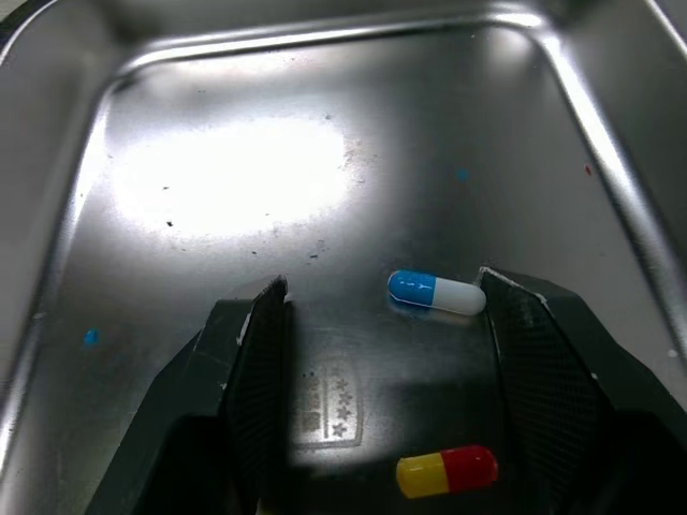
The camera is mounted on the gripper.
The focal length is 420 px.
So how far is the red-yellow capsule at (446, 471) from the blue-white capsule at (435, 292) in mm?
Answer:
38
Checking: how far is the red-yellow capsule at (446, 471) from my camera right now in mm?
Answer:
81
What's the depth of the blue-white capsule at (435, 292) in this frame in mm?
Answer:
99
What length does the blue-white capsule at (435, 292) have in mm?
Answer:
23
